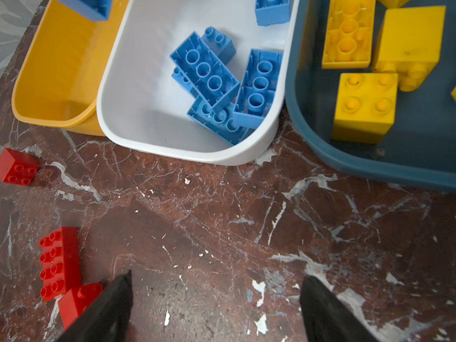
Query: If the yellow tub seen at column 64, row 65 were pushed to the left in the image, would it end up nearer the photo's centre?
Result: No
Query: In a left-right mirrored copy of this photo, which side shows the yellow tub seen at column 64, row 65, left or right?
Result: Right
Query: Does the part of the dark teal plastic tub seen at column 443, row 148 lie within pixel columns width / 2 to width?
Result: Yes
Query: Would the right arm have the shorter reach to the dark teal plastic tub seen at column 443, row 148, if arms stood at the photo's left and right edges?
Result: Yes
